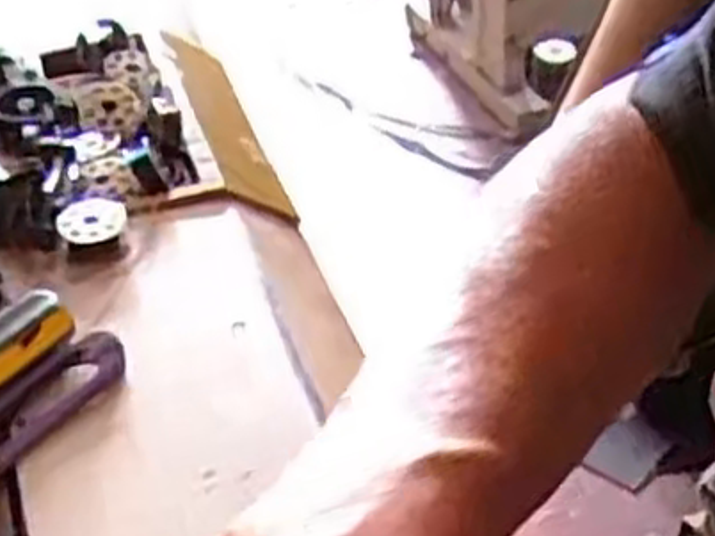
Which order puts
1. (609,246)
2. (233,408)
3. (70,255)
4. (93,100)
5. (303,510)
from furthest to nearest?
(93,100) > (70,255) > (233,408) > (609,246) > (303,510)

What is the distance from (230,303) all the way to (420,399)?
14.8cm

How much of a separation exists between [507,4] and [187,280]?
5.204ft

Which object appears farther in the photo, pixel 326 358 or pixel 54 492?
pixel 326 358

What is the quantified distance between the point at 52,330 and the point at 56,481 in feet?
0.178

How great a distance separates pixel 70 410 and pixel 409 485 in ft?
0.515

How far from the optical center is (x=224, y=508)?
1.165ft

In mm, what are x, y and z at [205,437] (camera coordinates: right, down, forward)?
(-47, 52, 373)

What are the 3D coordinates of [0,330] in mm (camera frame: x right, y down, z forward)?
(-115, 20, 387)

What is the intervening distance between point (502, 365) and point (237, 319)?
0.141 meters

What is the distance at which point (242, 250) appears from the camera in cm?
44.9

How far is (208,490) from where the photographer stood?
1.179ft

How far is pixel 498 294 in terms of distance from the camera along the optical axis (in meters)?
0.321

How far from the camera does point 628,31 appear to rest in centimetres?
148.9

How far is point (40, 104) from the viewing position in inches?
20.37

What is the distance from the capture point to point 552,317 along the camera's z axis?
0.317 metres

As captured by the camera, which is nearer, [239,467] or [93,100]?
[239,467]

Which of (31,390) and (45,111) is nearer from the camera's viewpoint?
(31,390)

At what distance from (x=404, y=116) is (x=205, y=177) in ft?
5.381

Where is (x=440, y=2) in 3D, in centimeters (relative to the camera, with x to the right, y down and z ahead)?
(14.9, -48.0, 221.2)

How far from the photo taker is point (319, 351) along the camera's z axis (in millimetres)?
410

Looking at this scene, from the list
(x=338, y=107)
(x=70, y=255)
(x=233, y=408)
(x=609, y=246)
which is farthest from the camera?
(x=338, y=107)

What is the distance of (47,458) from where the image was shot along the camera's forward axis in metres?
0.369
